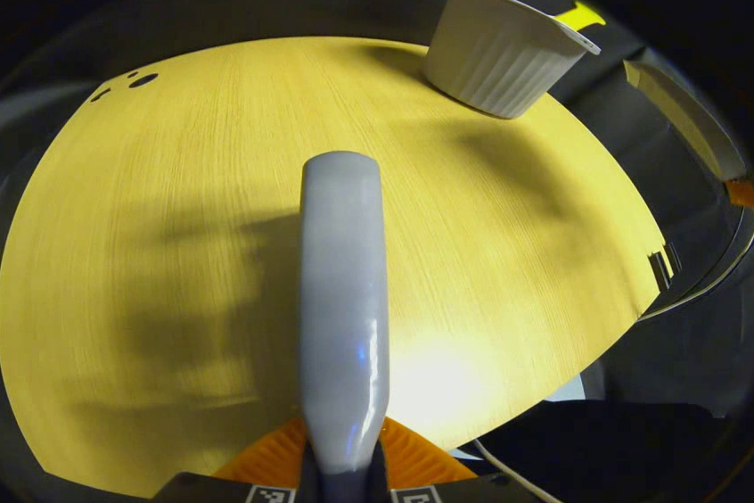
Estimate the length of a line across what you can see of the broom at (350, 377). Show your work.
Real size ≈ 3.5 cm
Edge pixels: (299, 377), (389, 377)
Apparent size = 389 − 299 = 90 px
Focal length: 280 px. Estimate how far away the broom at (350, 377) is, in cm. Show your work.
Depth = focal length × real size ÷ apparent size = 280 × 3.5 ÷ 90 = 10.9 cm
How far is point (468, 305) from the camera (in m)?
0.18
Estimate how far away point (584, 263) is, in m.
0.21
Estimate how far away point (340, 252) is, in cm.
11.1
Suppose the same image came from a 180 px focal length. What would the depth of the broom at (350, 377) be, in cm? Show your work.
Depth = focal length × real size ÷ apparent size = 180 × 3.5 ÷ 90 = 7.0 cm
